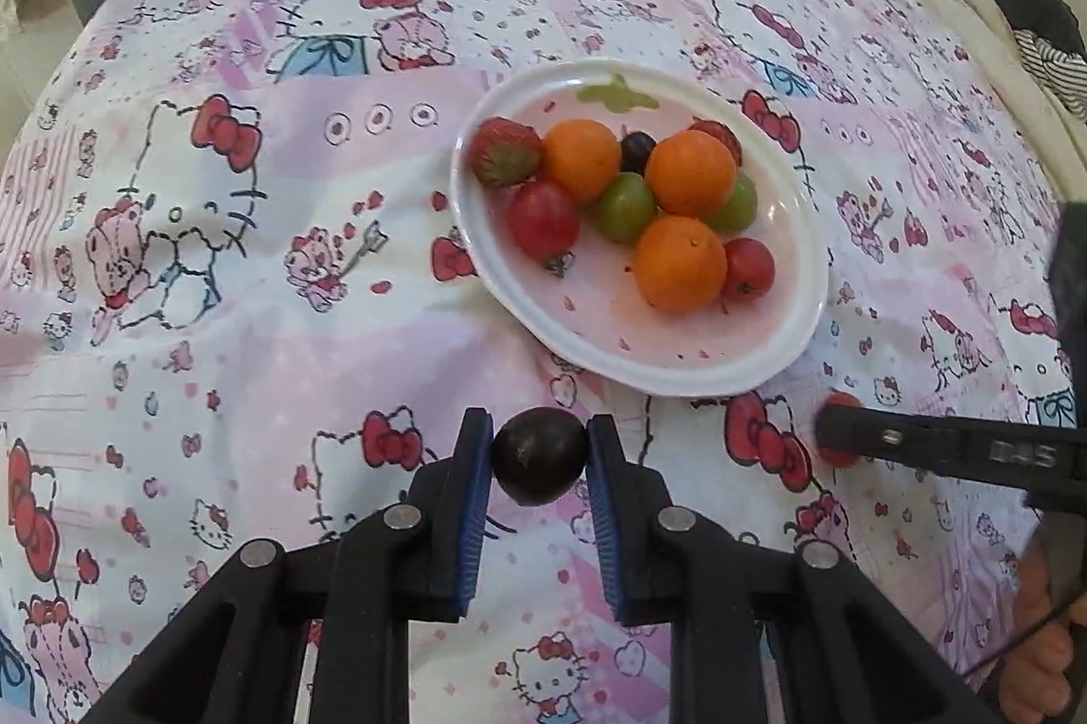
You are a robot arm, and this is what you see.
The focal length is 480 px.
Measured across, the dark purple grape comes to 2.5 cm.
The white oval plate appears at a camera distance of 23.3 cm.
From where the picture was taken, the dark purple grape is about 10.9 cm away.
